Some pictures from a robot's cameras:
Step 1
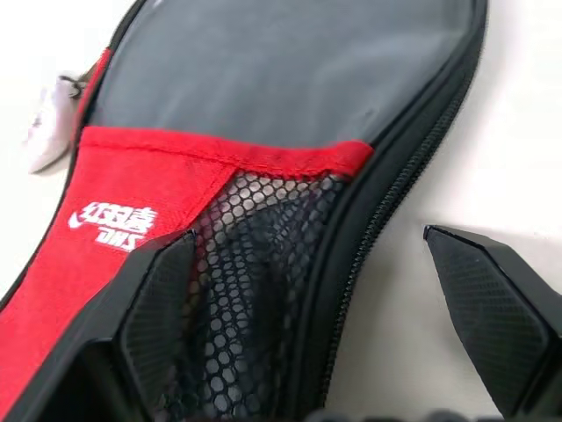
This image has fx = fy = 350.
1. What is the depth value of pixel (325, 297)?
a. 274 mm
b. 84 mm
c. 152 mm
b. 84 mm
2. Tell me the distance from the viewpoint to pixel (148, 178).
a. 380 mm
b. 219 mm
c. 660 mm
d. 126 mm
d. 126 mm
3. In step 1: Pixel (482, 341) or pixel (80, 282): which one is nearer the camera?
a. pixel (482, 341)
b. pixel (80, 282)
a. pixel (482, 341)
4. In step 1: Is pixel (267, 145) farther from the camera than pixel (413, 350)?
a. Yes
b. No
a. Yes
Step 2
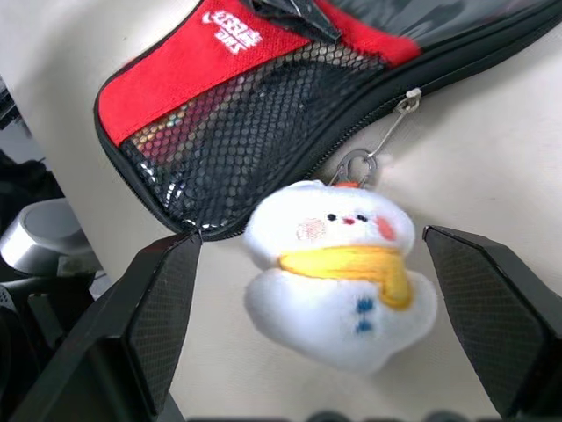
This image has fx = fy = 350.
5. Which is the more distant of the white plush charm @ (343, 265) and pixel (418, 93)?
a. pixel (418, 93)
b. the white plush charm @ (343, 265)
a. pixel (418, 93)
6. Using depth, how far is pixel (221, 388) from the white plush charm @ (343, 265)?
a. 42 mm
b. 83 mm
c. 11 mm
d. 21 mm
b. 83 mm
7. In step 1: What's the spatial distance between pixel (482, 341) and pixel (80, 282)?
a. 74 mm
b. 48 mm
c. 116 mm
c. 116 mm
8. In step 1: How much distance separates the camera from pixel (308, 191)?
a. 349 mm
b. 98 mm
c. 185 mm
b. 98 mm
